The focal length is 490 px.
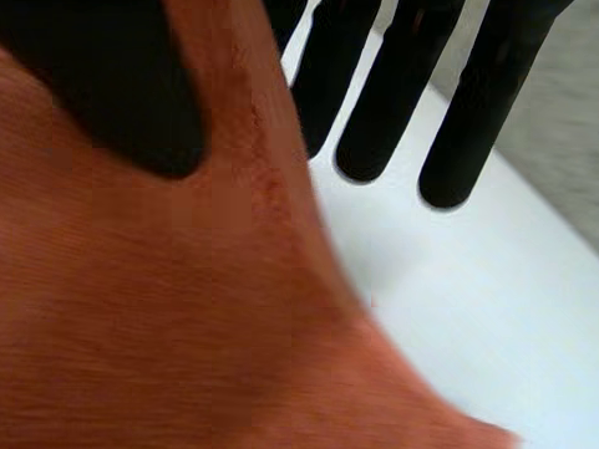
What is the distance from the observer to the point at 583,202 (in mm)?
470

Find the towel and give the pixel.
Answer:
(106, 345)

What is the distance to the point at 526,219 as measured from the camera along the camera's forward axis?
1.362 feet

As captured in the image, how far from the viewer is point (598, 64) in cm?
44.3

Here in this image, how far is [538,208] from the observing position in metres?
0.451

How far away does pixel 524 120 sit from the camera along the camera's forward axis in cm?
49.1

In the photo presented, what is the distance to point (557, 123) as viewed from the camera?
0.473 metres

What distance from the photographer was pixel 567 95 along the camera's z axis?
0.463 metres

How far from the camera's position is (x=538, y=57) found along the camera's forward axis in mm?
474
